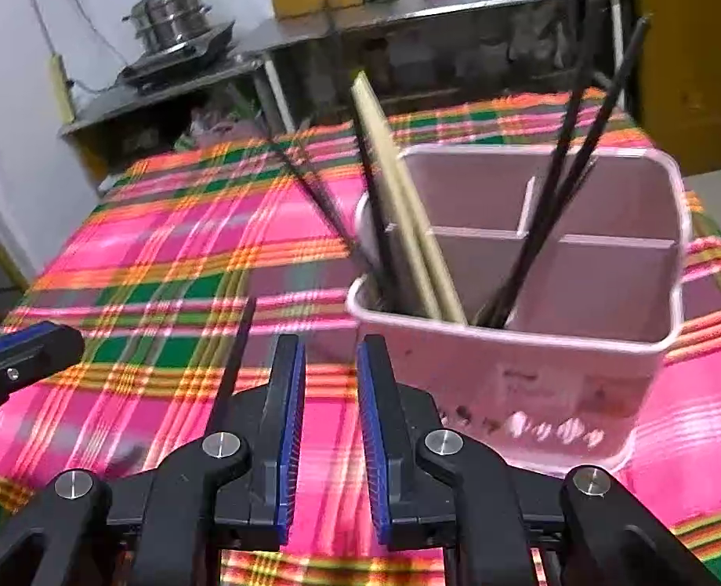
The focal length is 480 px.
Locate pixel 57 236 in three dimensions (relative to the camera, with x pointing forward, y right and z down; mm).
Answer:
(1336, -976, -157)

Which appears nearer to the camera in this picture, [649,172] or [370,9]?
[649,172]

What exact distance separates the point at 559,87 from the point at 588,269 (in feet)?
4.619

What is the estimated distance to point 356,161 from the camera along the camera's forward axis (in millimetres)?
553

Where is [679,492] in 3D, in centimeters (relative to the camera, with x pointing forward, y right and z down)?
(20.2, 17.1, 11.2)

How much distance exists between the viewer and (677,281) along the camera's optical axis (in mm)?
171

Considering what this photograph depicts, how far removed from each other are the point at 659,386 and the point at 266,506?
267 millimetres

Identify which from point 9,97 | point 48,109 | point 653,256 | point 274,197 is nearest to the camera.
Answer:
point 653,256

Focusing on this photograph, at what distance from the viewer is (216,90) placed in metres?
1.298

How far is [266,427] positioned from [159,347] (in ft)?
1.111

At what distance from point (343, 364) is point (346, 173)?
0.891ft

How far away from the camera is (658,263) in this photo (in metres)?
0.182

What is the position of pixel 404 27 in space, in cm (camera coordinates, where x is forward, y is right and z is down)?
(140.2, 15.7, -85.7)

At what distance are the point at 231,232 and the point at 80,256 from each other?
9.09 inches

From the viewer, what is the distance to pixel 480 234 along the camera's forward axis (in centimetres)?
21.5

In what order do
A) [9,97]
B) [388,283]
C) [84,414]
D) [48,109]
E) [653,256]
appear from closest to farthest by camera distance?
[653,256]
[388,283]
[84,414]
[9,97]
[48,109]

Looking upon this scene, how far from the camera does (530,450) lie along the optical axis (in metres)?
0.243

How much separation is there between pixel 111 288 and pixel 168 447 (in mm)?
240

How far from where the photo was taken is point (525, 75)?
1397 millimetres

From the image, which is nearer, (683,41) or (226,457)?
(226,457)

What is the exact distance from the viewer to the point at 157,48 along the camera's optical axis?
126.8 cm

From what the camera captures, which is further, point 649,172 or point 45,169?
point 45,169

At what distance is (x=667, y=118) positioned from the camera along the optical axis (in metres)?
1.292
